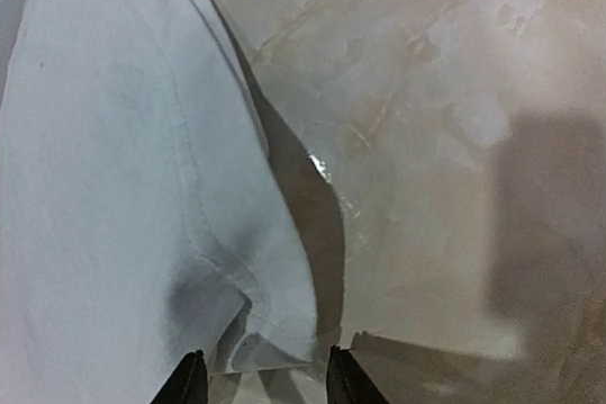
Give the distance from the end effector fingertips to the white cloth at pixel <97, 223>. (in cm) A rough figure will do. Don't use digits. -> Nine centimetres
